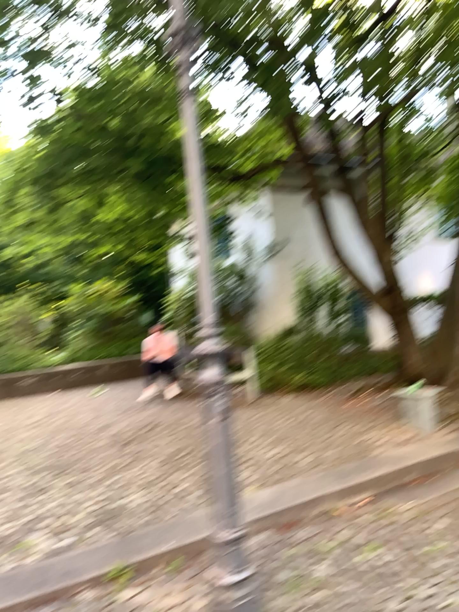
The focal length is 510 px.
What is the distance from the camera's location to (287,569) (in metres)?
2.72

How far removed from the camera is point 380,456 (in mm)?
4422

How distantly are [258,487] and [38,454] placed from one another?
7.83ft

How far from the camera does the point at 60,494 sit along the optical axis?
3816 millimetres

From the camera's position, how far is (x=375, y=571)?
2674mm

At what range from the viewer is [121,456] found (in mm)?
4699

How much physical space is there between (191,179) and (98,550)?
2.15m

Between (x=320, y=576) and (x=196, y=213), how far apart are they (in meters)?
1.94

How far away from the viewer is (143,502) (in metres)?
3.57

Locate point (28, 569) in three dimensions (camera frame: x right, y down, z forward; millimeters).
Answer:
(-1050, 1417, 2691)

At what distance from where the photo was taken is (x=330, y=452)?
4.58 meters

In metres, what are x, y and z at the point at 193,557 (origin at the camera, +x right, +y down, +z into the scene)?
(-0.20, 1.45, 2.88)

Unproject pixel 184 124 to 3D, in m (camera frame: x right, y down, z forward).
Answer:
(-0.19, -0.73, 2.14)

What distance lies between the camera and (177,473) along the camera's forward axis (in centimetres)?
414

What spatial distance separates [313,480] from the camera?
3910 mm

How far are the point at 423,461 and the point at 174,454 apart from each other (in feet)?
7.19
